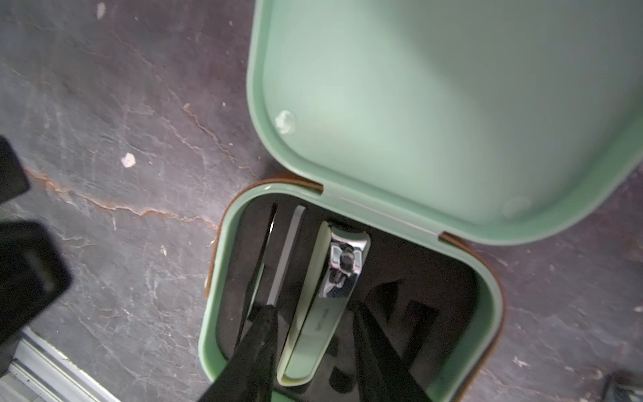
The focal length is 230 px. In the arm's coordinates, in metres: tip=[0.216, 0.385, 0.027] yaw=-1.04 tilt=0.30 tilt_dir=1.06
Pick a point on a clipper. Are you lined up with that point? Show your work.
Clipper: pixel (344, 257)
Where the gripper would land: (319, 316)
Offset right in the image ≈ 0.010 m
Offset up in the image ≈ 0.028 m
Image right, in the arm's axes = (cos(yaw), sin(yaw)) = (cos(-1.04), sin(-1.04)) = (0.506, -0.862)
Image up, in the arm's axes = (-sin(yaw), cos(yaw)) = (0.862, 0.506)
Move = offset right × image right + offset up × image up = 0.010 × (0.506, -0.862) + 0.028 × (0.862, 0.506) = (0.029, 0.006) m
New position = tip + move = (0.216, 0.385) + (0.029, 0.006) = (0.245, 0.391) m
Length of the move = √(0.029² + 0.006²) = 0.030 m
Lined up (within 0.02 m)? 0.030 ≥ 0.02, so no
